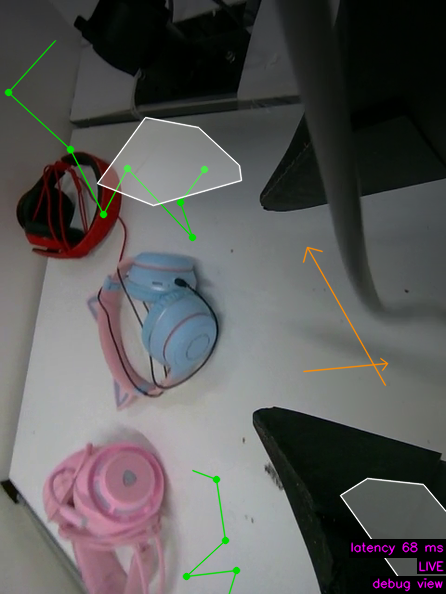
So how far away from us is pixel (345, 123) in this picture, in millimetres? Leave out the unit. 76
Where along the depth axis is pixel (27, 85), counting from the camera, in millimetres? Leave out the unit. 606
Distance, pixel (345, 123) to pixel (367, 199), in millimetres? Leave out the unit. 285
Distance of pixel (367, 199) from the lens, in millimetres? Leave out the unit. 335
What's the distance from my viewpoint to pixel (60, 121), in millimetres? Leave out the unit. 661
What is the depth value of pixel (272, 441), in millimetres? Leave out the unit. 121
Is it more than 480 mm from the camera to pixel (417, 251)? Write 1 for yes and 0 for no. 0
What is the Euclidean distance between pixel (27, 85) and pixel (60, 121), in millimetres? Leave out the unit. 71
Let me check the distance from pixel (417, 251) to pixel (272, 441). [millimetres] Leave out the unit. 252
